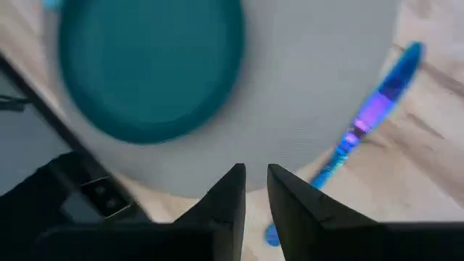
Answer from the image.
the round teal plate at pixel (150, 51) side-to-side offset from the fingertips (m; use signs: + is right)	-0.098
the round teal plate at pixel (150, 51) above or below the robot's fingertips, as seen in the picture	above
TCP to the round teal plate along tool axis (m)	0.161
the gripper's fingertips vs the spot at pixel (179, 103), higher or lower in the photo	lower
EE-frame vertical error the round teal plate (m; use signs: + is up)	+0.048
